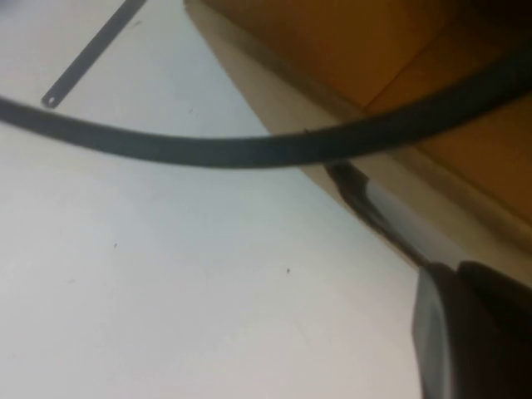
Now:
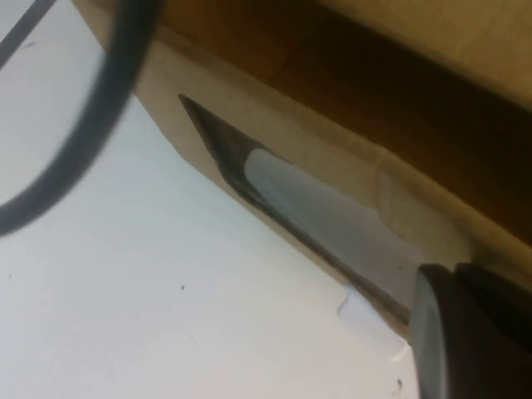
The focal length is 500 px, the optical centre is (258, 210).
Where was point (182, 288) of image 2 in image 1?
[286, 272]
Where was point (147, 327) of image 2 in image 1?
[249, 310]
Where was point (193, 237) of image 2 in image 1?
[299, 221]
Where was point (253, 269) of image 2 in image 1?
[364, 260]
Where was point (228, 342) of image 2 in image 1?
[334, 334]
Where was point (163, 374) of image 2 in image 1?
[265, 359]
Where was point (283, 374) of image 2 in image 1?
[394, 374]
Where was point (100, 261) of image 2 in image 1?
[204, 239]
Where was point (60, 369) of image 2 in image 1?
[160, 342]
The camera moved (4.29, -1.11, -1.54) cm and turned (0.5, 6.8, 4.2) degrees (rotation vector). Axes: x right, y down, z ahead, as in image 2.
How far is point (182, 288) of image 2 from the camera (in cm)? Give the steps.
In image 1: (286, 272)
Lens distortion: small
Without the rotation = (286, 272) rotated by (-0.5, -6.8, -4.2) degrees = (231, 276)
Disparity in x = 231 − 182 = 49 px
Pixels from centre = 231 − 258 = -27 px
Depth = (focal length × move right − pixels from centre × move ahead) ÷ disparity = (500 × 4.29 − (-27) × (-1.54)) ÷ 49 = (2145 − 41.58) ÷ 49 = 2103.42 ÷ 49 = 42.9 cm
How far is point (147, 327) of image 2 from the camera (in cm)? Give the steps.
In image 1: (249, 310)
Lens distortion: small
Without the rotation = (249, 310) rotated by (-0.5, -6.8, -4.2) degrees = (197, 318)
Disparity in x = 197 − 147 = 50 px
Pixels from centre = 197 − 258 = -61 px
Depth = (focal length × move right − pixels from centre × move ahead) ÷ disparity = (500 × 4.29 − (-61) × (-1.54)) ÷ 50 = (2145 − 93.94) ÷ 50 = 2051.06 ÷ 50 = 41.0 cm
